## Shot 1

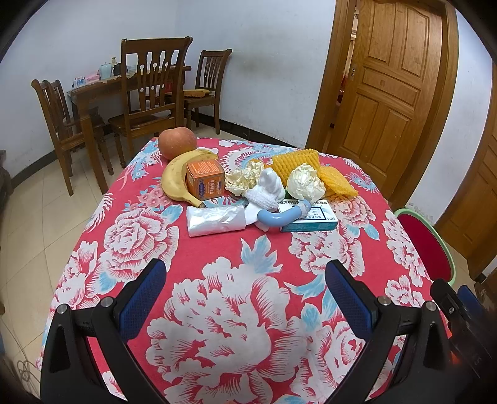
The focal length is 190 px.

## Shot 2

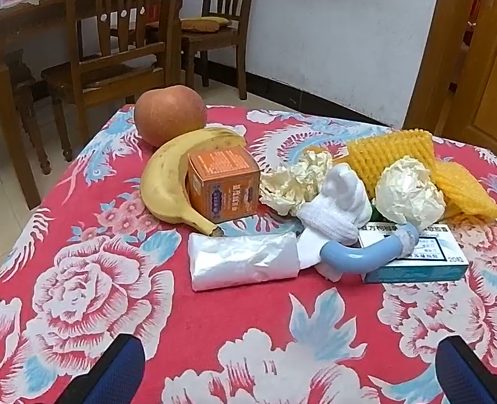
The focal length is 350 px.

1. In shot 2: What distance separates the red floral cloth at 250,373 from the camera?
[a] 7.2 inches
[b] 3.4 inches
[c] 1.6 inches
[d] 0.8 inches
a
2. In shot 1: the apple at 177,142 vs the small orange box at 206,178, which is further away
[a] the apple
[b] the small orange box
a
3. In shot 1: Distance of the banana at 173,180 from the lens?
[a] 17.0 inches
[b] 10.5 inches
b
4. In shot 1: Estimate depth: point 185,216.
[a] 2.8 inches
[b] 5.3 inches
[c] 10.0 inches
c
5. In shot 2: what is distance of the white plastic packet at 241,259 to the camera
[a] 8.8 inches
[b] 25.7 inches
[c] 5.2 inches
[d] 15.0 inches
a
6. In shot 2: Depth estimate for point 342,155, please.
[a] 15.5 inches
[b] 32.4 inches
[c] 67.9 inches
a
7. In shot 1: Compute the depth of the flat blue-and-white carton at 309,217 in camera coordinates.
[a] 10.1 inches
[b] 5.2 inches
a
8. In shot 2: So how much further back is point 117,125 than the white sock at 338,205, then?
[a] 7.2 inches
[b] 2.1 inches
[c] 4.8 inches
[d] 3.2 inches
a
